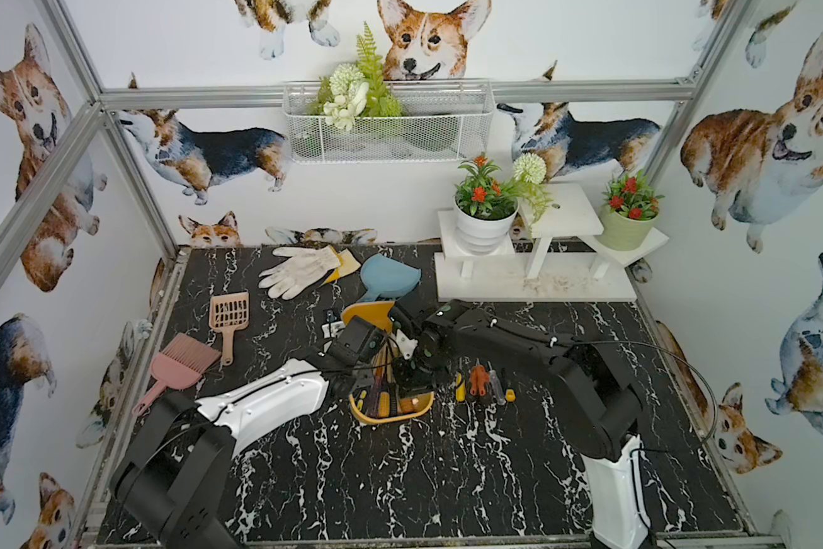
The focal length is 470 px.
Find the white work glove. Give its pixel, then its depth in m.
(286, 279), 1.139 m
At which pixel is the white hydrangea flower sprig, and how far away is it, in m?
(526, 188), 0.917 m
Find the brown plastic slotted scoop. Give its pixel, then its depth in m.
(228, 313), 1.105 m
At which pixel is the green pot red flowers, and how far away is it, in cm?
(631, 210), 93.5 cm
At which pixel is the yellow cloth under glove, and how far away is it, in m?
(347, 263), 1.193 m
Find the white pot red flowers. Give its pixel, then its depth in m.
(476, 235), 0.946 m
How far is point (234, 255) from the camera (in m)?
1.228
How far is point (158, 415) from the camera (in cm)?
47.5
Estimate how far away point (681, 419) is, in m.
0.937
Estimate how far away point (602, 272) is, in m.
1.138
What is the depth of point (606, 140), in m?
1.066
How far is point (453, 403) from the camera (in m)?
0.956
